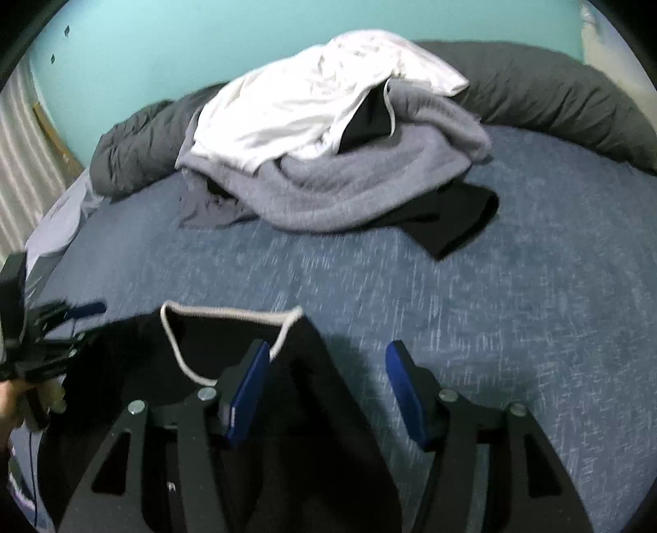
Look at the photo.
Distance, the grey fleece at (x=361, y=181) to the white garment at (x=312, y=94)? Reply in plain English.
About 18.4 centimetres, straight-line.
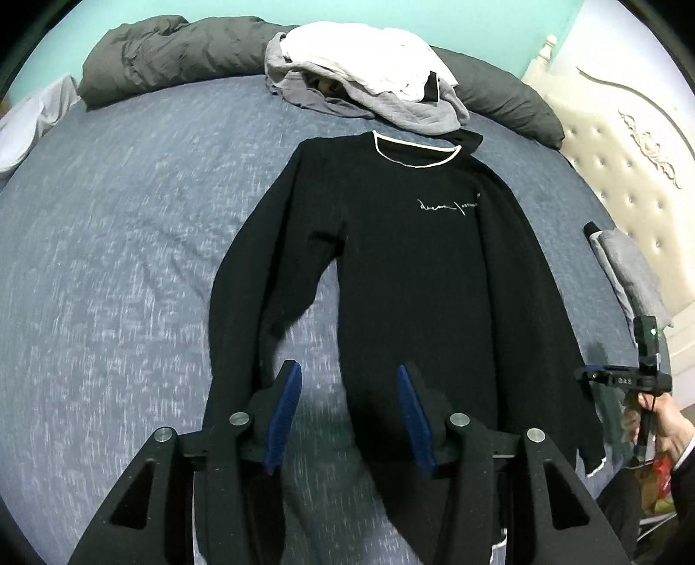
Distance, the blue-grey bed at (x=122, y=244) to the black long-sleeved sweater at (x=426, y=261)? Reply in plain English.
About 36.6 centimetres, straight-line.
